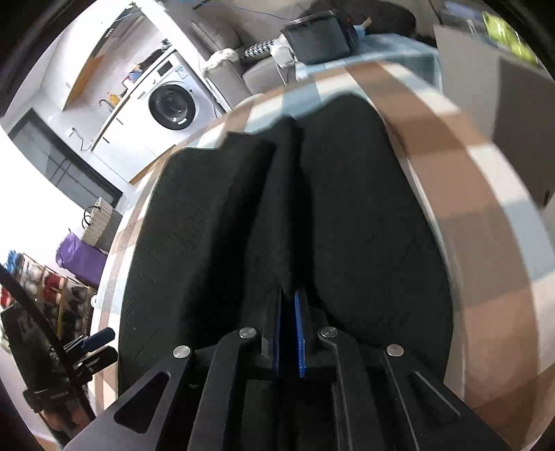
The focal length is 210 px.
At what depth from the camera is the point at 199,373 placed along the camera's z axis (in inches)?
2.44

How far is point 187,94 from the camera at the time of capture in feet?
4.68

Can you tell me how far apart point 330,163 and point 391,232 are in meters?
0.08

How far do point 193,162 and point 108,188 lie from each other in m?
3.41

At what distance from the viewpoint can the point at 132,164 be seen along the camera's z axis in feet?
7.53

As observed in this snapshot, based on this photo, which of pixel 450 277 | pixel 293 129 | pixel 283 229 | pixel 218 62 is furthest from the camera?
pixel 218 62

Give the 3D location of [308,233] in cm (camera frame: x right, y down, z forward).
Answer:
(1.7, -0.5, 14.8)

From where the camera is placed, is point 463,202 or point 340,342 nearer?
point 340,342

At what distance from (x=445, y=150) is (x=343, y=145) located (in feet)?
0.31

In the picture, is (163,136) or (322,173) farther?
(163,136)

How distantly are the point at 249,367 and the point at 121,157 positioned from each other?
3324mm

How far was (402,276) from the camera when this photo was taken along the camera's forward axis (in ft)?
0.36

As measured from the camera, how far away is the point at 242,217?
169 mm

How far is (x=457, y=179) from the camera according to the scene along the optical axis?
0.12 m

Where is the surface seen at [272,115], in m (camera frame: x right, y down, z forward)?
(-0.020, -0.197, 0.295)

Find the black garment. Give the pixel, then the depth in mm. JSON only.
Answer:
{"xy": [364, 207], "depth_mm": 137}

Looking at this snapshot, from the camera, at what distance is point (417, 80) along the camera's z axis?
0.636ft

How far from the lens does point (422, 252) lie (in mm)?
110
